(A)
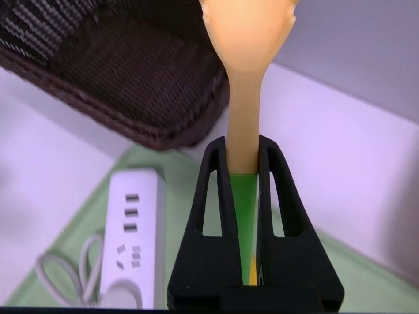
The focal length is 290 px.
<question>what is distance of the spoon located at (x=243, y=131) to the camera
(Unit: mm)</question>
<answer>It's roughly 103 millimeters from the lens.</answer>
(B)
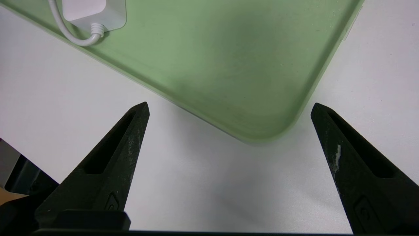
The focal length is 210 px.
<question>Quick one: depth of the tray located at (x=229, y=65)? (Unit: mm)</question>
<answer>191 millimeters from the camera.</answer>
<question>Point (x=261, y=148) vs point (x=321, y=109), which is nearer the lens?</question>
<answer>Point (x=321, y=109), I think.</answer>
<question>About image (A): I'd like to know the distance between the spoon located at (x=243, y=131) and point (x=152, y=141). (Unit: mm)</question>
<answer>Roughly 129 millimeters.</answer>
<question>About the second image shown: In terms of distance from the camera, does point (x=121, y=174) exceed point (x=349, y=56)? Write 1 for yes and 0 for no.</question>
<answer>0</answer>
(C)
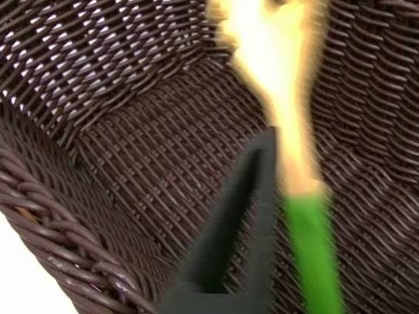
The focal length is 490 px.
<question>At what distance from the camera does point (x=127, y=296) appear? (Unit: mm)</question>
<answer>Around 147 millimeters.</answer>
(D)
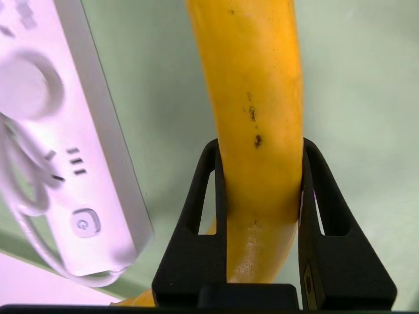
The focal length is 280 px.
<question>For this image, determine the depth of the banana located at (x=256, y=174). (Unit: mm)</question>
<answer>Roughly 91 millimeters.</answer>
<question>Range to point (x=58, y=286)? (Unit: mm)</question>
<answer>About 225 millimeters.</answer>
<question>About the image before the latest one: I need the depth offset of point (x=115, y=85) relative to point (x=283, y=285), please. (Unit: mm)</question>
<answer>Approximately 86 millimeters.</answer>
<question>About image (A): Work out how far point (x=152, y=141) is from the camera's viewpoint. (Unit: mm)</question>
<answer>Approximately 219 millimeters.</answer>
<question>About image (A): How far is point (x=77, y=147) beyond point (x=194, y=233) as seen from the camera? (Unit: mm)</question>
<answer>266 millimeters more distance.</answer>
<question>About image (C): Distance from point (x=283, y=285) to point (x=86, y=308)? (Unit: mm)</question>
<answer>Around 120 millimeters.</answer>
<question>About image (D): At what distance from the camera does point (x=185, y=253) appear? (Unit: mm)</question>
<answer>The camera is 72 millimeters from point (x=185, y=253).</answer>
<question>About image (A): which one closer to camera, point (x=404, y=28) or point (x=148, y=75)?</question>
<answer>Point (x=404, y=28) sits closer.</answer>
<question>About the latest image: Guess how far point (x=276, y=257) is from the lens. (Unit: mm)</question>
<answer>Roughly 105 millimeters.</answer>
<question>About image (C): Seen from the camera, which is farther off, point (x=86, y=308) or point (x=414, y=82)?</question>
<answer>Point (x=414, y=82) is further.</answer>
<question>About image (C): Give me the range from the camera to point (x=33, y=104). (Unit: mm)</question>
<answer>The depth is 295 millimeters.</answer>
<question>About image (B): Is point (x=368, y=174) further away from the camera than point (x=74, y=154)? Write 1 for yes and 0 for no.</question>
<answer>0</answer>
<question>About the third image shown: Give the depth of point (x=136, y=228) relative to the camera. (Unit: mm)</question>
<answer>Close to 269 millimeters.</answer>
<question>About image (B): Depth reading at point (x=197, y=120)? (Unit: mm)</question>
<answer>It's roughly 198 millimeters from the lens.</answer>
